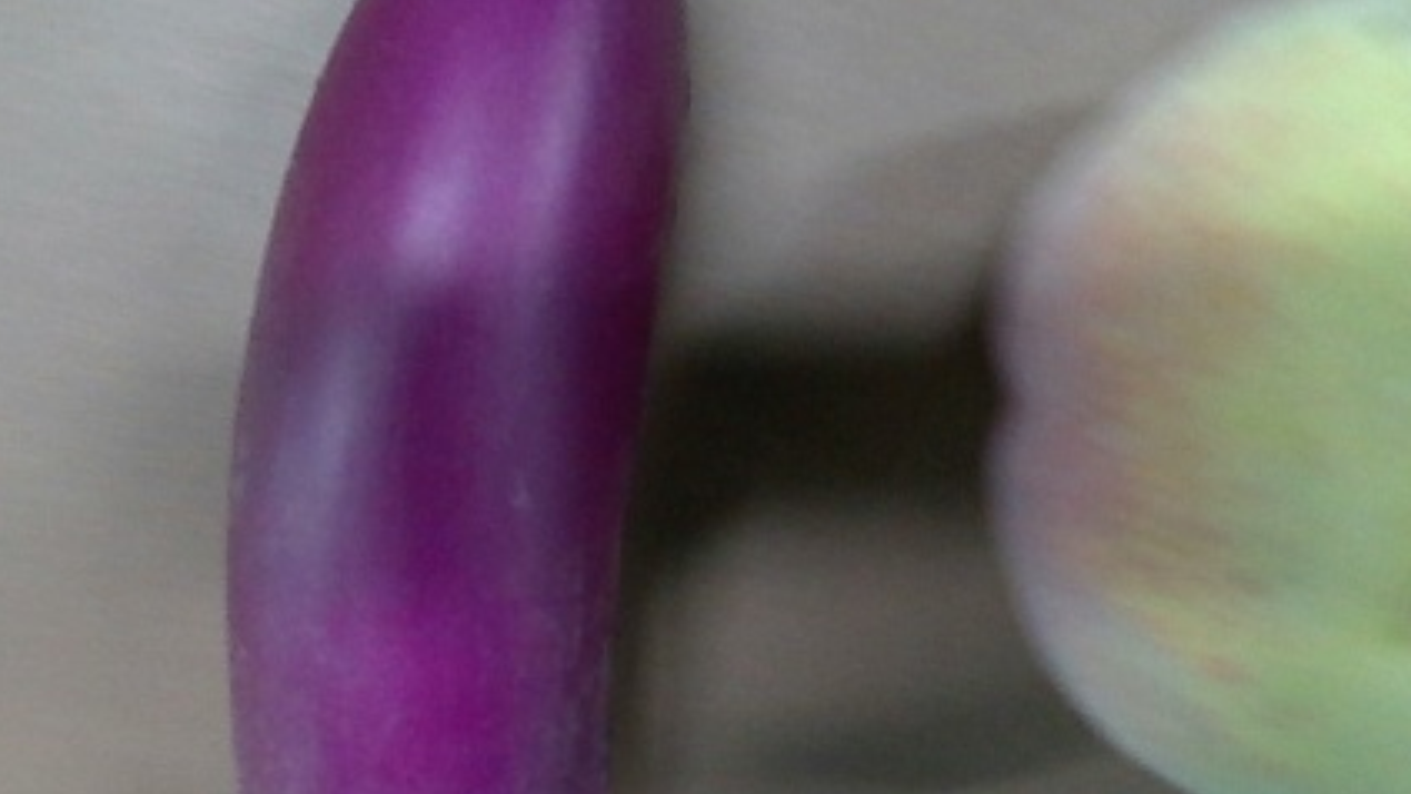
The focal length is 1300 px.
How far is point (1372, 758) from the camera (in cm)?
10.7
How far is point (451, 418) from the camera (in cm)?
10.8
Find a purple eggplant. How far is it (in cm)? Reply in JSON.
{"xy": [451, 335], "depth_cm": 10.7}
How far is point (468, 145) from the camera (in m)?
0.105
